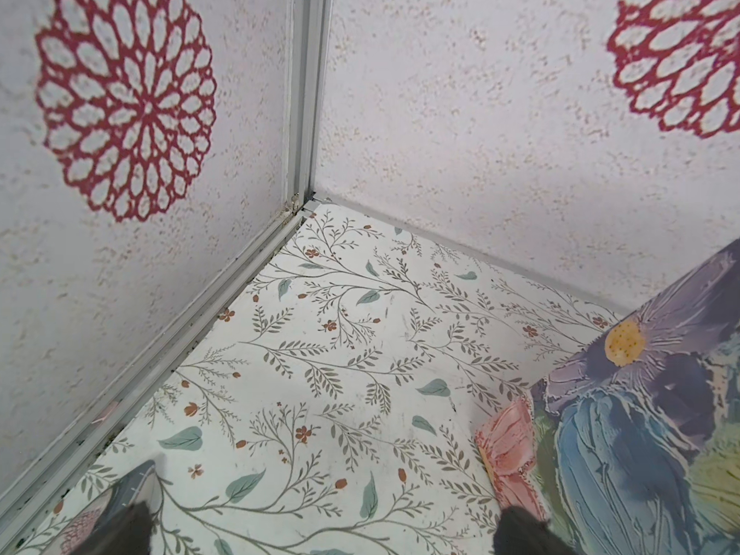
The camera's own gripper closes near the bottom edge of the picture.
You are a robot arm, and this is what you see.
(1) am i left of the paper bag near (x=737, y=417)
Solution: Yes.
(2) find the forward offset of the paper bag near (x=737, y=417) from the fingertips along the gripper's axis
Solution: Around 4.1 cm.
